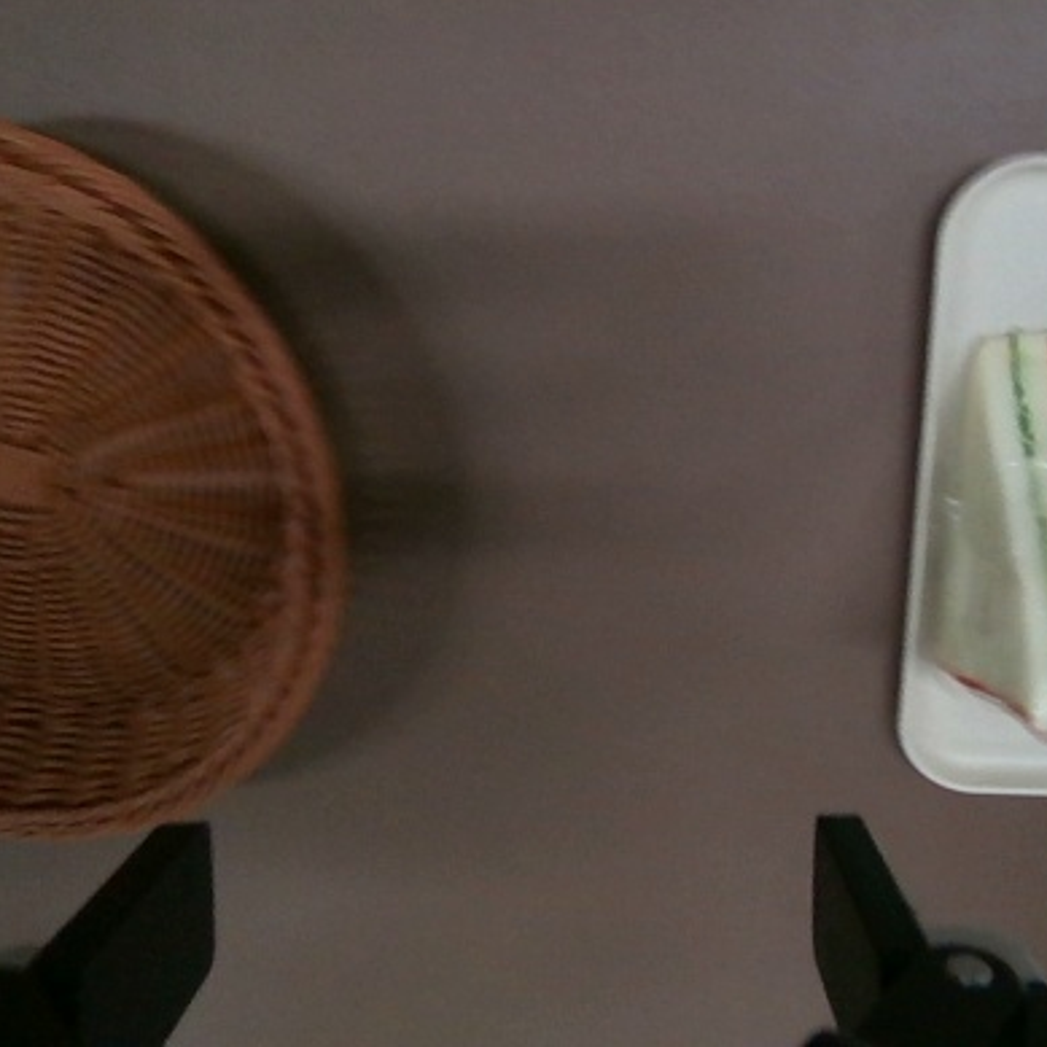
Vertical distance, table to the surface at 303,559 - 5.4 cm
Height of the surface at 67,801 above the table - 4.5 cm
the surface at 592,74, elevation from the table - 0.0 cm
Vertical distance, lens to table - 39.8 cm
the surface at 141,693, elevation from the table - 1.8 cm
